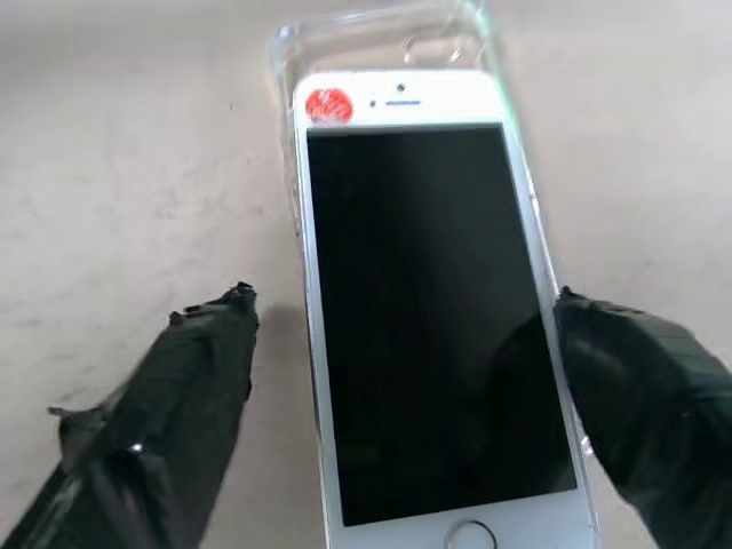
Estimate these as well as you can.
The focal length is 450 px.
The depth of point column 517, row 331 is 10.2 cm.
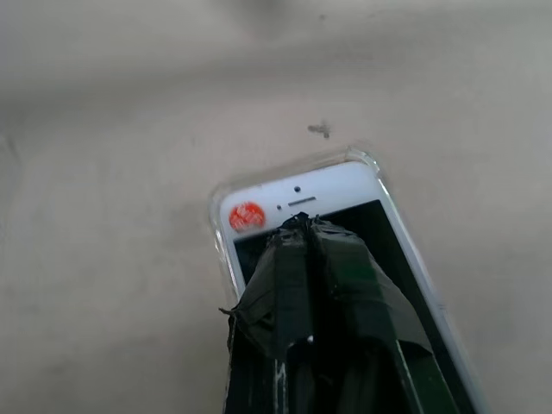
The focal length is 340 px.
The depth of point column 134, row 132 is 12.6 cm.
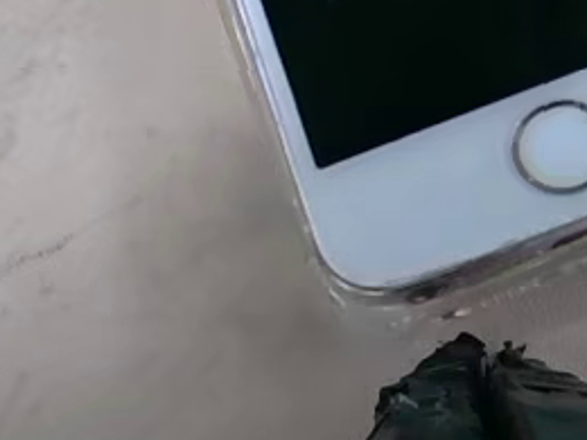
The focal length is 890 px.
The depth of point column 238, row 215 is 11.7 cm.
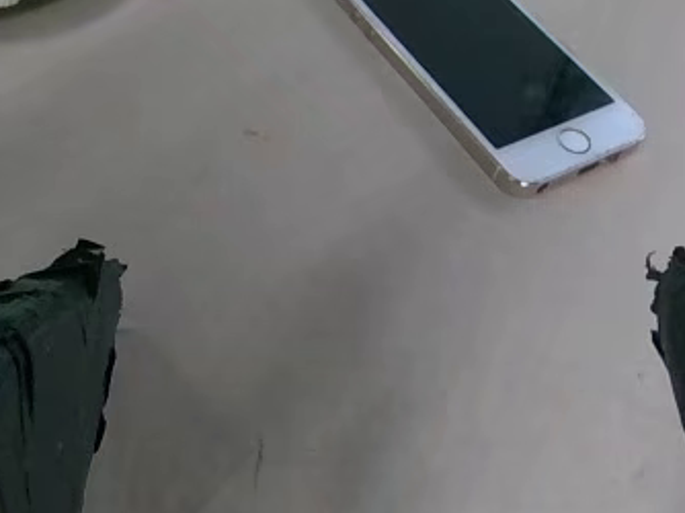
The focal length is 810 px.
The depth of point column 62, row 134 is 22.4 cm.
